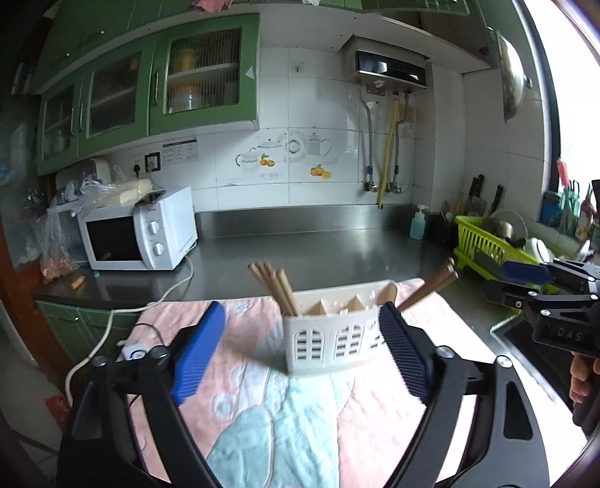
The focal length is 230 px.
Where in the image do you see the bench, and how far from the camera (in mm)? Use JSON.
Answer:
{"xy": [300, 243], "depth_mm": 963}

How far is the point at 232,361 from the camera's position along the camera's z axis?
1.245 feet

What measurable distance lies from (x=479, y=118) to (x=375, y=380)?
3.909 feet

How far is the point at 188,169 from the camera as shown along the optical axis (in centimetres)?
92.1

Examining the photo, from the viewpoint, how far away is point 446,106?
0.812 metres

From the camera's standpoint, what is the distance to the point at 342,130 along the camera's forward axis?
96.6cm

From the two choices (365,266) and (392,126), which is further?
(392,126)

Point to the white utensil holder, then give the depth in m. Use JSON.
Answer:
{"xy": [330, 345], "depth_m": 0.329}

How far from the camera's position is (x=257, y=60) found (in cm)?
55.9

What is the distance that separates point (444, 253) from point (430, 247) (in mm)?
75

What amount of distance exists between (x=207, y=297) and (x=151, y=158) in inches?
29.68

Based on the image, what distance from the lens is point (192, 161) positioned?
91.0 cm

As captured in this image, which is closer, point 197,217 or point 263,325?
point 263,325

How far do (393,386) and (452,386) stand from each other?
1.143 feet

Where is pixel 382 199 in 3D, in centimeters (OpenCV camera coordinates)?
(40.3, -21.7, 110.2)

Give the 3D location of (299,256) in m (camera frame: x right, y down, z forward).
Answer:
(-0.012, 0.050, 0.847)

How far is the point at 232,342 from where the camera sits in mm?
427

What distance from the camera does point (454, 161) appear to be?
923 millimetres
